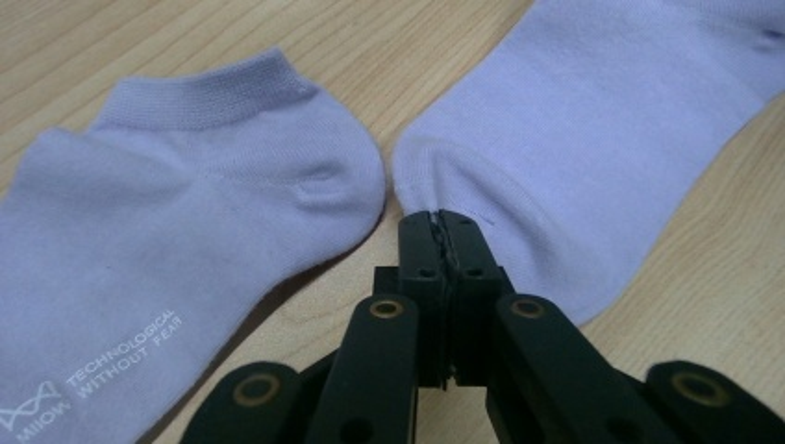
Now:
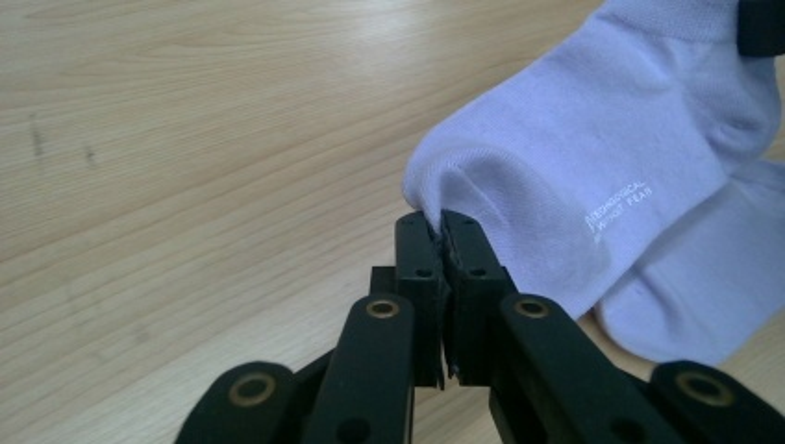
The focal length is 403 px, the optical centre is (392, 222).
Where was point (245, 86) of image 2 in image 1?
out of view
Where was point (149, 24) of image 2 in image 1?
out of view
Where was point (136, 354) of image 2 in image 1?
out of view
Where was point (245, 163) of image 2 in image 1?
out of view
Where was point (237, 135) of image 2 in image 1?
out of view
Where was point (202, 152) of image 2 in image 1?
out of view
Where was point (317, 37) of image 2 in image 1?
out of view
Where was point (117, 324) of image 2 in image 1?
out of view
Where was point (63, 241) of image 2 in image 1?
out of view
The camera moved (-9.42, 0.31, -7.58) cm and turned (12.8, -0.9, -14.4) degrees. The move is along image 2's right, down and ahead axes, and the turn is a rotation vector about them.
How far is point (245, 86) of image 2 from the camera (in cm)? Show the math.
Match in image 1: out of view, so can't triangulate
Estimated depth ≈ 23.4 cm
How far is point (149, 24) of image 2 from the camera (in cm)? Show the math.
Match in image 1: out of view, so can't triangulate
Estimated depth ≈ 24.8 cm
